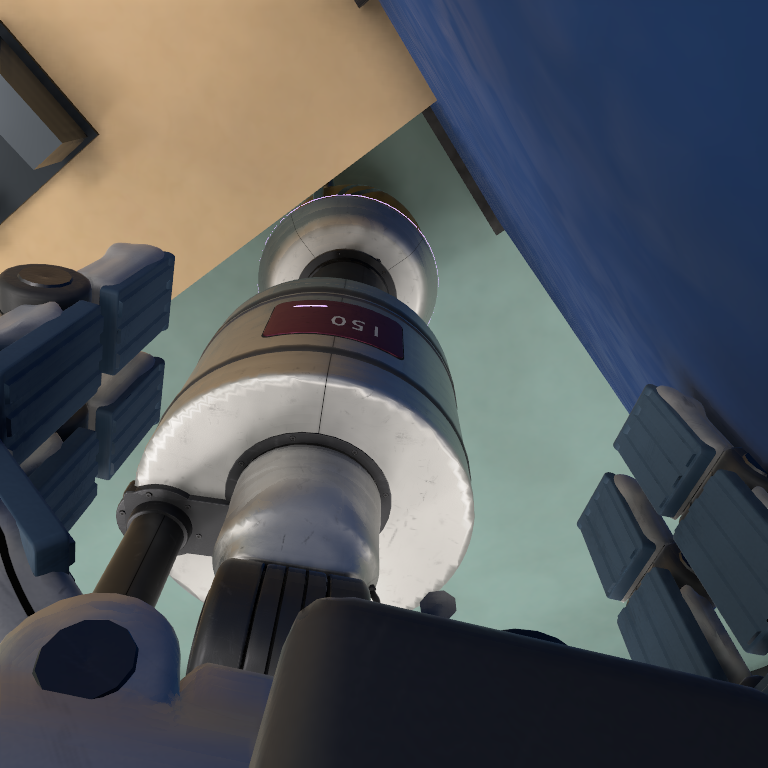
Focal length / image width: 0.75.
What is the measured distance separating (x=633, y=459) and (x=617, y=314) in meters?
0.072

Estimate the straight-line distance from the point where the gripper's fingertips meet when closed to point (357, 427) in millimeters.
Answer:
378

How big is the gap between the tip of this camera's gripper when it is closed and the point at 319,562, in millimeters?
340

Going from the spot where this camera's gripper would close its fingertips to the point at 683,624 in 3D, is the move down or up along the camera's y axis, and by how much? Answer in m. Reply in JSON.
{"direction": "down", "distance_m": 0.042}

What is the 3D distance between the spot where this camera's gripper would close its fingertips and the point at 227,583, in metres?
0.299

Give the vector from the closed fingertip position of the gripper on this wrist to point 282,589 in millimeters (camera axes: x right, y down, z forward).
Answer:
(-74, 138, 253)

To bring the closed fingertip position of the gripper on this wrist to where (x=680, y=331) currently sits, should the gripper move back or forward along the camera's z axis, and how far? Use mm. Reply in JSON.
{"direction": "back", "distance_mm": 36}

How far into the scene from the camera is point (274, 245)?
1.105 m

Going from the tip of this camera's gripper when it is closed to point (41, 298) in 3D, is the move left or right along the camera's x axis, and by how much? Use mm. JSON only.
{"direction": "left", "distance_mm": 62}

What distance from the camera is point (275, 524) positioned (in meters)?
0.463

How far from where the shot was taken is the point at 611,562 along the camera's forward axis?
0.144m

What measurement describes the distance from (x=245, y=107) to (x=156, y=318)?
57.9 cm

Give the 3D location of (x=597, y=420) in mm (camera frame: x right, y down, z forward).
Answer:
(638, 109, 1733)

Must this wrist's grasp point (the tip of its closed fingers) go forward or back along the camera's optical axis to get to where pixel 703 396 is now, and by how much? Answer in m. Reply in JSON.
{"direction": "back", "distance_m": 0.019}

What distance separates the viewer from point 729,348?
8.7 cm

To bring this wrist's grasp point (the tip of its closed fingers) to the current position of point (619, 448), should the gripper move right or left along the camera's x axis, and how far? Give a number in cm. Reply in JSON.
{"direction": "right", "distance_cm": 5.7}

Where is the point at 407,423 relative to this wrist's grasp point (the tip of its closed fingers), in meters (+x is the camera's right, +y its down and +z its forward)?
(0.018, 0.031, 0.373)

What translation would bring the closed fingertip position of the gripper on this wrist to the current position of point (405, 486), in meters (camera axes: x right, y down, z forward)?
(0.017, 0.094, 0.408)

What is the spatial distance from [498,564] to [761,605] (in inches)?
80.63

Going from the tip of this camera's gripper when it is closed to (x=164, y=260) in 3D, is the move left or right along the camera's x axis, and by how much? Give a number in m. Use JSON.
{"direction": "left", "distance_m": 0.052}
